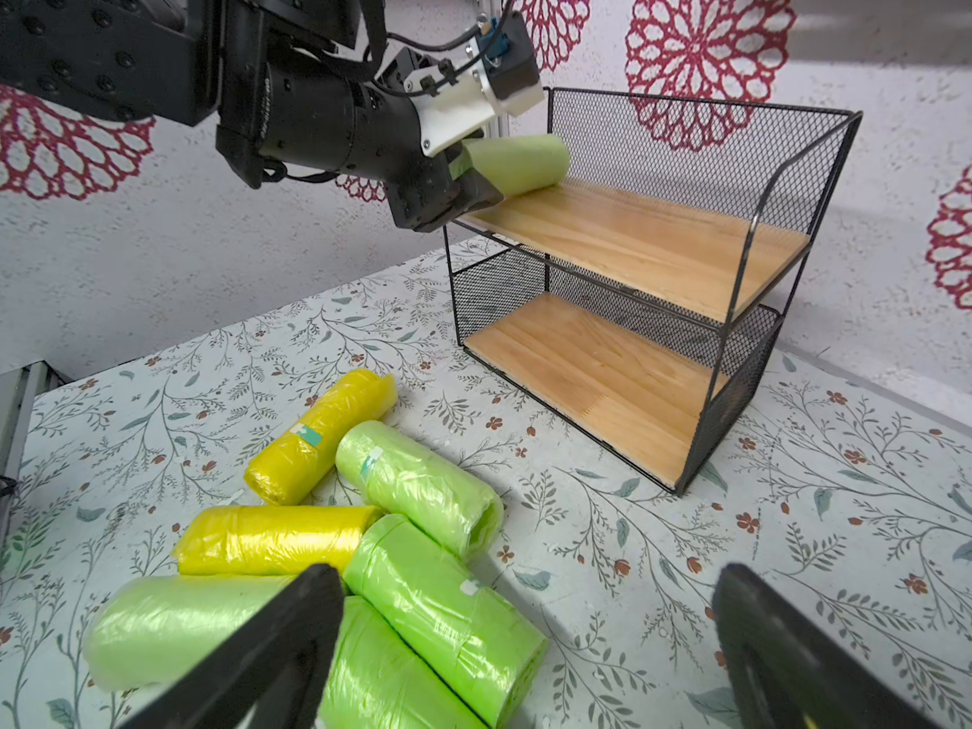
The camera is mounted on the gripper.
**Question:** If the yellow trash-bag roll at [286, 469] stays put and the light green roll at [521, 165] is nudged so they separate, which way is the light green roll at [521, 165] nudged, left or right, as the camera sees it?
**Answer:** right

**Question:** If objects are stored in an array ordered by image column, with index 0 at the left, which gets index 0: the light green roll at [521, 165] or the yellow trash-bag roll at [286, 469]?
**Answer:** the yellow trash-bag roll

